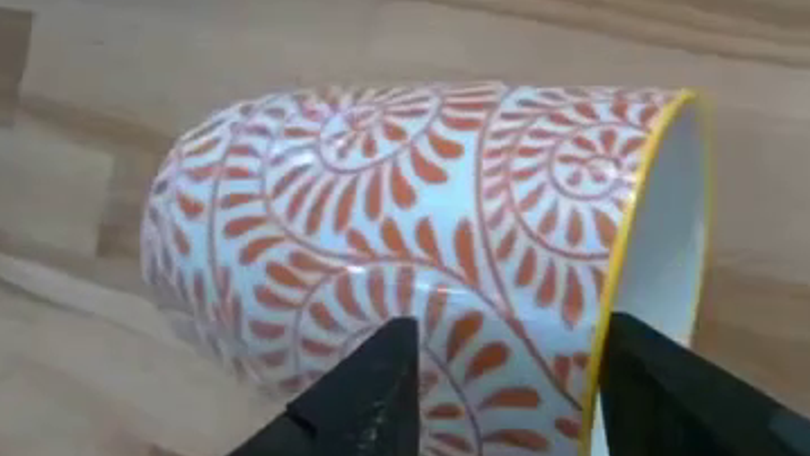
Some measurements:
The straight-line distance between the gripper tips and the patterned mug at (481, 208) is 2.1 cm.
